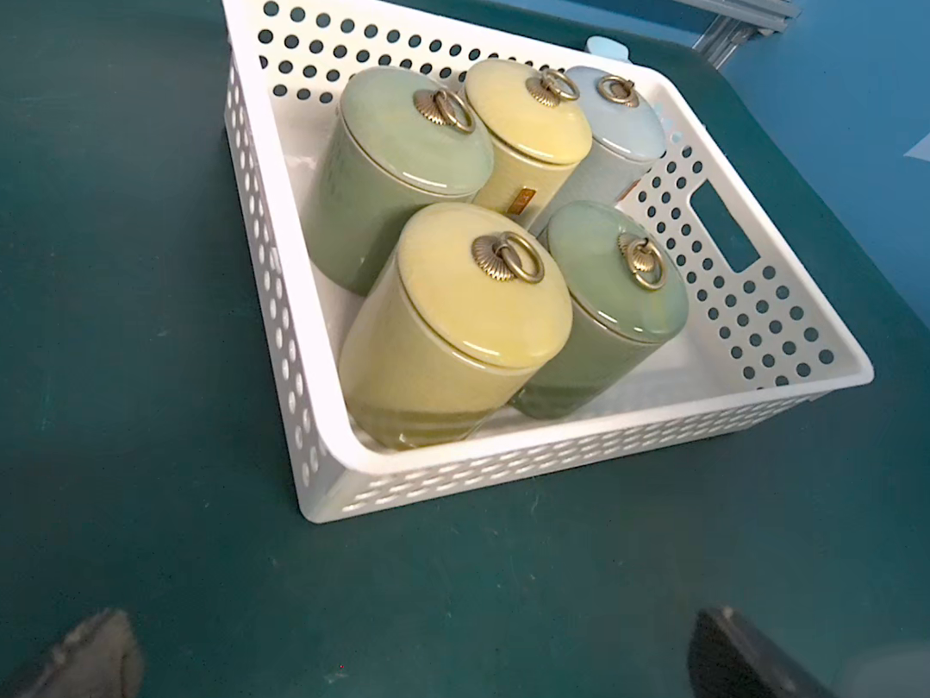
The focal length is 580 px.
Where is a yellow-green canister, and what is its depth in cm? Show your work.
Location: (464, 318)
Opposite edges: (383, 269), (510, 396)
Size in the image = √((510 − 383)² + (396 − 269)²) = 180 px
Physical size ≈ 6.8 cm
Distance = focal length × physical size ÷ size in the image = 580 × 6.8 ÷ 180 = 21.9 cm
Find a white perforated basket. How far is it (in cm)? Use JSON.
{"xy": [763, 350], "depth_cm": 37.9}
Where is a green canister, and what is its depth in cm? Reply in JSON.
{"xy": [630, 307], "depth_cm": 25.2}
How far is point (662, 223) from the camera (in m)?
0.437
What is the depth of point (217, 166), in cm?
31.6
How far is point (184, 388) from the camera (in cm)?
24.4
